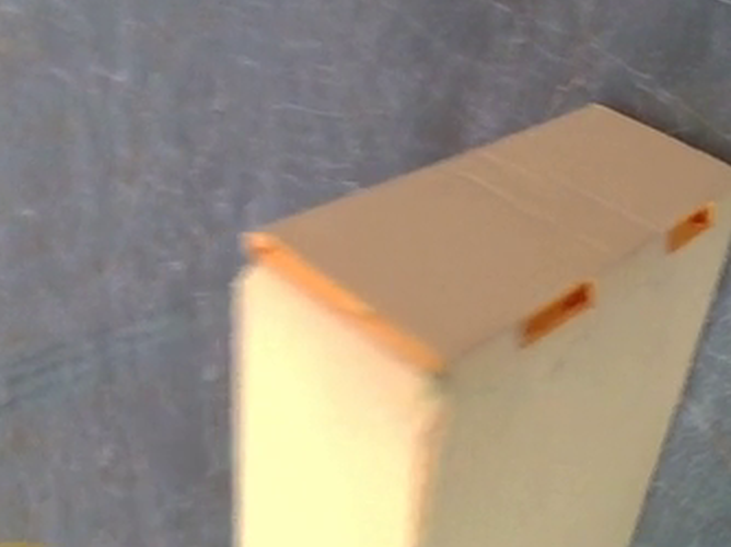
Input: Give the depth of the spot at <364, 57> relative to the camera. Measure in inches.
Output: Looks like 9.9 in.
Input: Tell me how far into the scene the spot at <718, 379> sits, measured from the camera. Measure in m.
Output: That's 0.197 m.
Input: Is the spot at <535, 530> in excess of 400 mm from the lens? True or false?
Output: False.
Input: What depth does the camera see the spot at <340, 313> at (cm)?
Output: The camera is 12.2 cm from the spot at <340, 313>.
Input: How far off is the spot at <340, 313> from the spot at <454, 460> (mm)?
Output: 28 mm
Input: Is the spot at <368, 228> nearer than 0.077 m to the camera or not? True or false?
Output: False.
